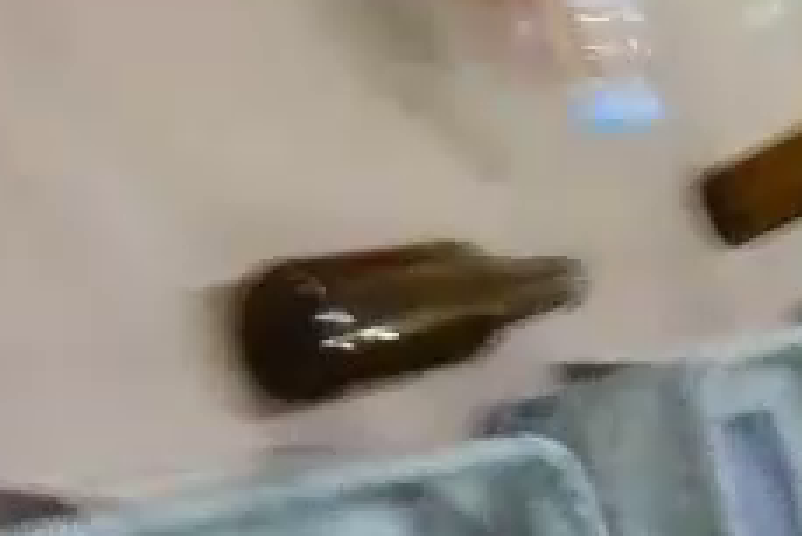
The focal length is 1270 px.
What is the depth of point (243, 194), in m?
0.515
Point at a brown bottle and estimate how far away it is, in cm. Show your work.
Location: (330, 324)
Endpoints: (402, 245), (419, 370)
Size in the image = √((419 − 402)² + (370 − 245)²) = 126 px
Actual size ≈ 4.9 cm
Distance from the camera = focal length × actual size ÷ size in the image = 1270 × 4.9 ÷ 126 = 49.4 cm
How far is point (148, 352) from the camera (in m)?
0.457
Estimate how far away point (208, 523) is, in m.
0.421
